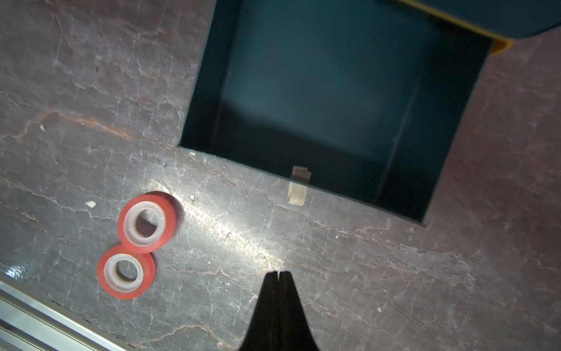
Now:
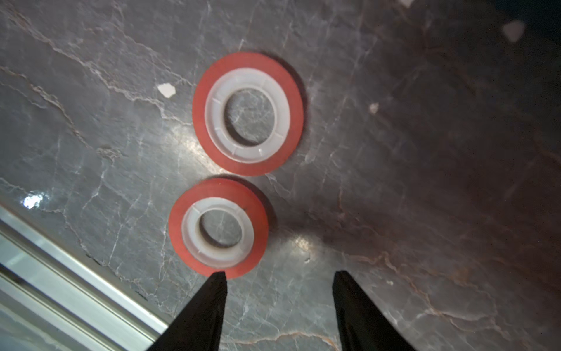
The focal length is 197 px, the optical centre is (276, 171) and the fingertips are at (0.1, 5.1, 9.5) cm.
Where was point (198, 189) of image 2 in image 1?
[113, 250]
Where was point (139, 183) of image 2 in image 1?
[80, 252]
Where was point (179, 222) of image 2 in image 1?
[102, 268]
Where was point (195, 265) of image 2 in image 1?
[114, 293]
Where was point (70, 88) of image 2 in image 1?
[40, 210]
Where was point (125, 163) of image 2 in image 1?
[72, 243]
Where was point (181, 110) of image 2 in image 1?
[99, 212]
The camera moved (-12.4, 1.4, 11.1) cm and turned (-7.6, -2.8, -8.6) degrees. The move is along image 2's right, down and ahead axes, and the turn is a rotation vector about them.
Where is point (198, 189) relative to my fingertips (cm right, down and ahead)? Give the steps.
Same point in image 1: (113, 250)
Lens distortion: small
Corrected for the turn = (113, 250) rotated by (7.6, 2.8, 8.6) degrees = (126, 196)
Disparity in x = 126 - 198 = -72 px
Pixels from centre = 126 - 276 = -150 px
Depth = (focal length × move right - pixels from centre × move ahead) / disparity = (197 × (-12.4) - (-150) × 11.1) / (-72) = (-2442.8 - (-1665)) / (-72) = -777.8 / (-72) = 10.8 cm
Right of the camera = (x - centre x) × depth / focal length = (198 - 276) × 10.8 / 197 = -4.3 cm
Down from the camera = (y - centre y) × depth / focal length = (189 - 171) × 10.8 / 197 = 1.0 cm
From the fingertips = (right, down, depth) - fingertips = (-4.3, 1.0, 10.8) - (0.1, 5.1, 9.5) = (-4.4, -4.1, 1.3) cm
Between the fingers? no
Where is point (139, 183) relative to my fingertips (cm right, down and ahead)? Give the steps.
Same point in image 1: (80, 252)
Lens distortion: small
Corrected for the turn = (80, 252) rotated by (7.6, 2.8, 8.6) degrees = (97, 193)
Disparity in x = 97 - 139 = -42 px
Pixels from centre = 97 - 276 = -179 px
Depth = (focal length × move right - pixels from centre × move ahead) / disparity = (197 × (-12.4) - (-179) × 11.1) / (-42) = (-2442.8 - (-1986.9)) / (-42) = -455.9 / (-42) = 10.9 cm
Right of the camera = (x - centre x) × depth / focal length = (139 - 276) × 10.9 / 197 = -7.6 cm
Down from the camera = (y - centre y) × depth / focal length = (183 - 171) × 10.9 / 197 = 0.7 cm
From the fingertips = (right, down, depth) - fingertips = (-7.6, 0.7, 10.9) - (0.1, 5.1, 9.5) = (-7.7, -4.4, 1.4) cm
Between the fingers? no
